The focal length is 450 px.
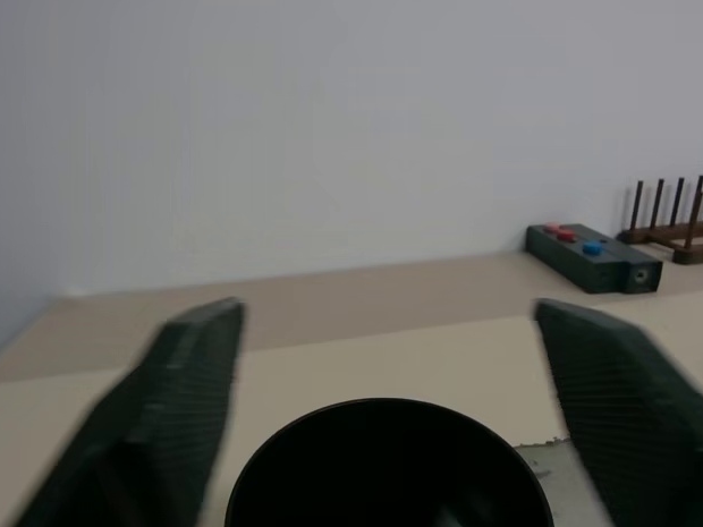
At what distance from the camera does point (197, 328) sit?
0.249 feet

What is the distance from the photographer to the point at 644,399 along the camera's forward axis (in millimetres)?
66

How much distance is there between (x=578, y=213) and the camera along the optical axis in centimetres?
66.7

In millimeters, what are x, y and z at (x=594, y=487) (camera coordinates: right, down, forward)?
(43, 40, 78)

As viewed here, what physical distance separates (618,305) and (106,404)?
0.53m

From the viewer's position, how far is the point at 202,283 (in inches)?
22.37

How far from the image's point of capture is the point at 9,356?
0.40 m

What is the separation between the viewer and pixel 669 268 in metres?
0.59

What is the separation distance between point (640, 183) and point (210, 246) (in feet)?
2.04

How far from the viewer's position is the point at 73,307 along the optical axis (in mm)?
501

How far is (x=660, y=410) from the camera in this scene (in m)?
0.06

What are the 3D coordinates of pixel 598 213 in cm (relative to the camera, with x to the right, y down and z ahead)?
(37.3, -7.5, 67.4)

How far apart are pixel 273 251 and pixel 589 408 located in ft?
1.71

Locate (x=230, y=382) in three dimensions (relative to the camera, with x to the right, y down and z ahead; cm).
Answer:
(-2.5, 2.5, 9.3)

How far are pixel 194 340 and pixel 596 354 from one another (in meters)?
0.07

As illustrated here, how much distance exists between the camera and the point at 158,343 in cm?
7.2
